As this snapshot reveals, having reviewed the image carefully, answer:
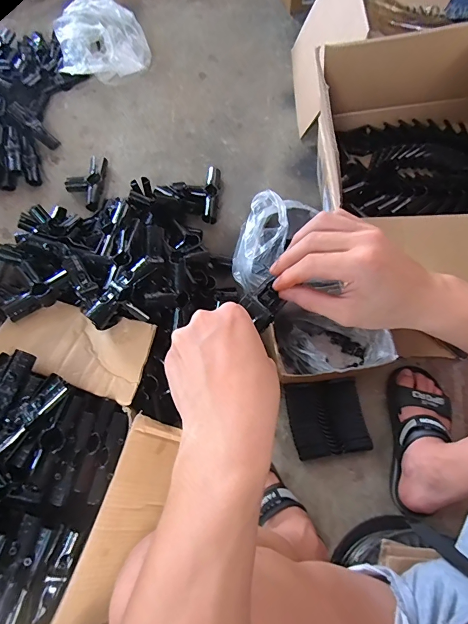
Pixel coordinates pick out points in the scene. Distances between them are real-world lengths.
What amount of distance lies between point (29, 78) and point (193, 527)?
1140 mm

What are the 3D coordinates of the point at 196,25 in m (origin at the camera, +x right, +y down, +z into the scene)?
(-0.110, -0.831, 1.072)

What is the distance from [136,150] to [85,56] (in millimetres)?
308

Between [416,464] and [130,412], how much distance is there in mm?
462

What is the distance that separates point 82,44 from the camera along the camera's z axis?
95.6cm

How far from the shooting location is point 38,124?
0.899 metres

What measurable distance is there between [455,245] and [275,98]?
653 mm

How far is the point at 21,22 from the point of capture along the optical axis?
3.400ft

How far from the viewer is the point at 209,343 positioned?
0.259 meters

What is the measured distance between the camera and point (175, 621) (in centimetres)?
18.5

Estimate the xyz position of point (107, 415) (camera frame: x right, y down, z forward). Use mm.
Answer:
(-193, 158, 561)

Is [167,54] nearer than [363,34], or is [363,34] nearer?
[363,34]

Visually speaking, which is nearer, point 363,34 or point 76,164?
point 363,34

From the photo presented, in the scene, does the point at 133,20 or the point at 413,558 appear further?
the point at 133,20

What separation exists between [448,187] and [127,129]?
75.0 centimetres

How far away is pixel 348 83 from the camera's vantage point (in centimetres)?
71.8

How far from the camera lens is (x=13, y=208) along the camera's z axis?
33.80 inches

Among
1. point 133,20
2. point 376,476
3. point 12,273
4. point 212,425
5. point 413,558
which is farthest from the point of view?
point 133,20

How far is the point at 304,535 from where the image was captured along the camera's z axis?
526 millimetres

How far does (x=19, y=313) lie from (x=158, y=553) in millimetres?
553

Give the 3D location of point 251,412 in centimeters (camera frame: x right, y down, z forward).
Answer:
(1.1, 6.3, 23.0)

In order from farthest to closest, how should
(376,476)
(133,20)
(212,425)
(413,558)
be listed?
(133,20) → (376,476) → (413,558) → (212,425)

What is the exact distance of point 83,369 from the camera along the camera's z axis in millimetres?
597
